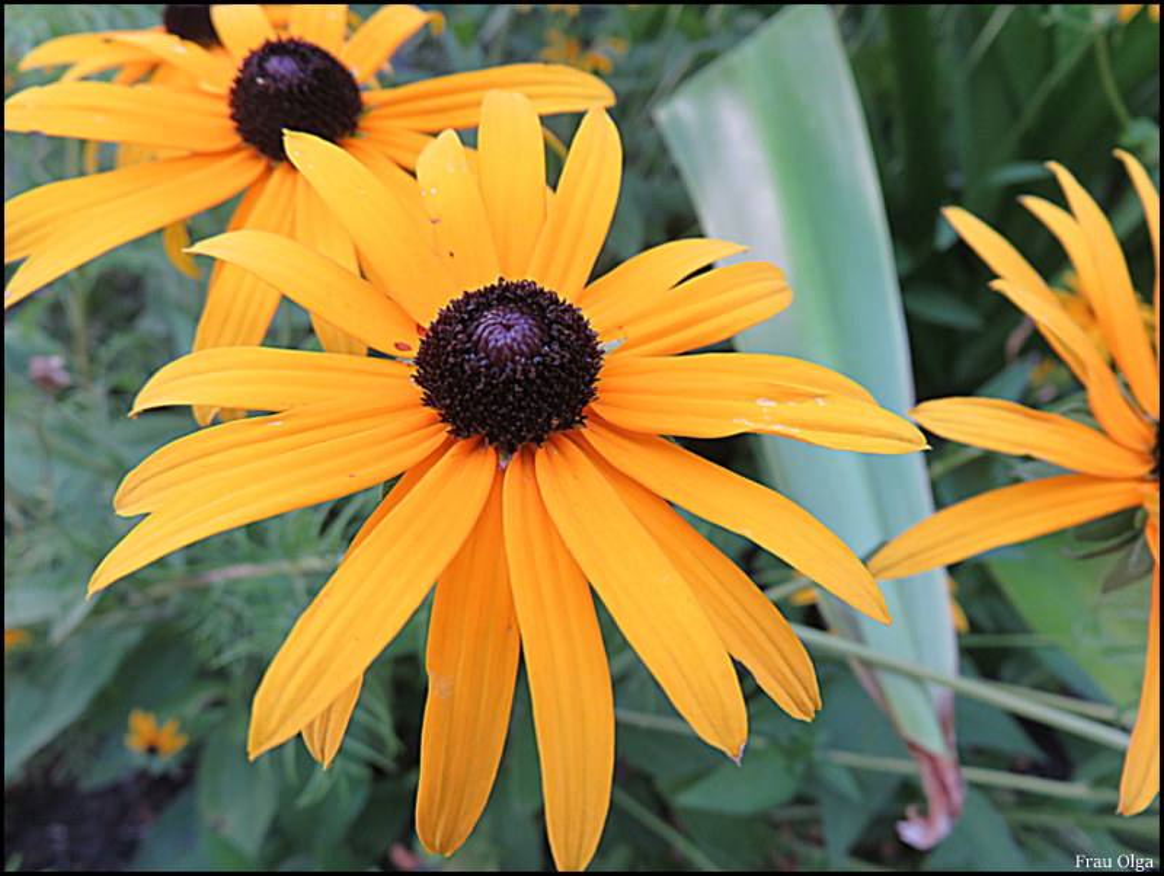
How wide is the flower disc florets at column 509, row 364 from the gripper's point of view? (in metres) Probably around 0.019 m.
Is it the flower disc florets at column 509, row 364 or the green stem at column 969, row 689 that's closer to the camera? The flower disc florets is in front.
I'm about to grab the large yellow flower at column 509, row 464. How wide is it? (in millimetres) Looks like 78 mm.
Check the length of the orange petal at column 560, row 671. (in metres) I'd put the orange petal at column 560, row 671 at 0.042 m.
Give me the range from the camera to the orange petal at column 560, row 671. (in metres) I'd estimate 0.120 m.
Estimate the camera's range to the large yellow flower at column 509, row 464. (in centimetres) It's about 13.6 cm away.
